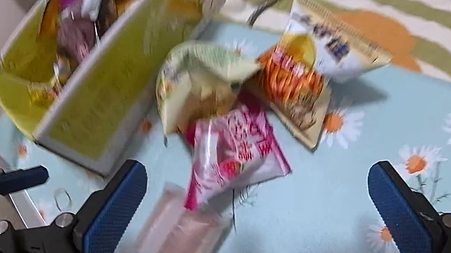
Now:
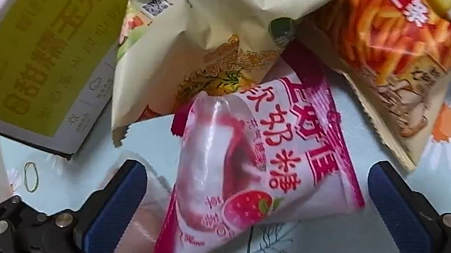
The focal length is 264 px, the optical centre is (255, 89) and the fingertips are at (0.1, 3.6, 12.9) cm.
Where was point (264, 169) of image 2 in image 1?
[235, 151]
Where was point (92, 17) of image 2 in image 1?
[127, 82]
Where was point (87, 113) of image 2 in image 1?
[118, 142]
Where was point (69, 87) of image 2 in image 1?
[112, 125]
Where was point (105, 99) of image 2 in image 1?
[129, 132]
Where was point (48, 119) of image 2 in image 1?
[97, 146]
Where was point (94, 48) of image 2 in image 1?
[126, 100]
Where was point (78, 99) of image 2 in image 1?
[115, 133]
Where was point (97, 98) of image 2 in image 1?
[124, 132]
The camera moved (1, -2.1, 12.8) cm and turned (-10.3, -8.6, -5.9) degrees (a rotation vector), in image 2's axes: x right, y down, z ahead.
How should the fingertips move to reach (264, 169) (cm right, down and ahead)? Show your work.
Match in image 1: (235, 151)
Lens distortion: small
Corrected for the turn = (235, 151) rotated by (10.3, 8.6, 5.9) degrees = (271, 102)
Shift in y = 102 - 169 = -67 px
Pixels from centre = 102 - 89 = 13 px
Depth = (focal length * move down - pixels from centre * move ahead) / shift = (264 * (-2.1) - 13 * 12.8) / (-67) = (-554.4 - 166.4) / (-67) = -720.8 / (-67) = 10.8 cm
Right of the camera ≈ 0.4 cm
Down from the camera ≈ 3.4 cm
From the fingertips = (right, down, depth) - fingertips = (0.4, 3.4, 10.8) - (0.1, 3.6, 12.9) = (0.3, -0.2, -2.1) cm
Is that point where the fingertips would close? yes
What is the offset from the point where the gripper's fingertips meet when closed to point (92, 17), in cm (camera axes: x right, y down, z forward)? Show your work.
Match in image 1: (127, 82)
Lens distortion: too large to triangulate
Estimated depth ≈ 13.8 cm
Right of the camera ≈ -10.2 cm
Down from the camera ≈ -4.5 cm
From the fingertips = (right, down, depth) - fingertips = (-10.2, -4.5, 13.8) - (0.1, 3.6, 12.9) = (-10.3, -8.1, 0.9) cm
Is that point where the fingertips would close? no
